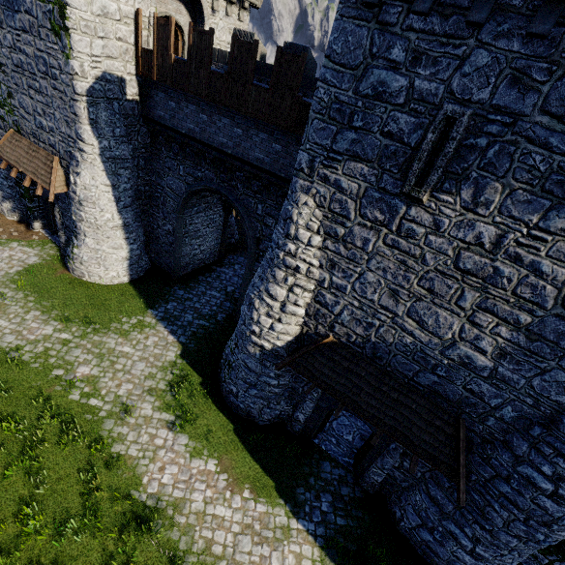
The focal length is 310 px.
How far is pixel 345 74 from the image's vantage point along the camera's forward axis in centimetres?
716

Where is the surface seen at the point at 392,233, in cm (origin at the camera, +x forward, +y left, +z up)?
(787, -274, 121)

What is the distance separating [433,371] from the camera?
28.3 feet

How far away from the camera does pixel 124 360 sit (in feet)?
43.7

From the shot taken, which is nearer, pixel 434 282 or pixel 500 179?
pixel 500 179

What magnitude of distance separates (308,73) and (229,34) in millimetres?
5716

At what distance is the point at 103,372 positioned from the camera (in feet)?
41.3

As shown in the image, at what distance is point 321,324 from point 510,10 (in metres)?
7.97

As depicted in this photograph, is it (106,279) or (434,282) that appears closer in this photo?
(434,282)

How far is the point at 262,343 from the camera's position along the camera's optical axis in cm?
1096

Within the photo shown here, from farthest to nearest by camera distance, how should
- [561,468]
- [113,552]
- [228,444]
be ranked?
[228,444] > [113,552] > [561,468]

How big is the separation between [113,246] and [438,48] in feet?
51.6

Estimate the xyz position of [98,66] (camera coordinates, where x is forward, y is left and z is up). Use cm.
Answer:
(1239, 734, 858)

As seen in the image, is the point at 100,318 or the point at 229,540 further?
the point at 100,318

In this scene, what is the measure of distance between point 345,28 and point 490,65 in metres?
3.01

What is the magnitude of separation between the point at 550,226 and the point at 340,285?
477 centimetres

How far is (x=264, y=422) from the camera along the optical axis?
12515 millimetres

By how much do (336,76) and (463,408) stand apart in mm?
9084

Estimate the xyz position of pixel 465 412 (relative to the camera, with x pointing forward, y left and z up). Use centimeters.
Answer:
(856, -504, -359)

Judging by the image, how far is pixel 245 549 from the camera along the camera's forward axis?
912 centimetres

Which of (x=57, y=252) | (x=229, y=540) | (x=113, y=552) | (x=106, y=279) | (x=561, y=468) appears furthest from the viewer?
(x=57, y=252)

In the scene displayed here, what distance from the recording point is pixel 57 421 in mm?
10640

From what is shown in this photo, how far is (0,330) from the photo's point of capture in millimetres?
12973
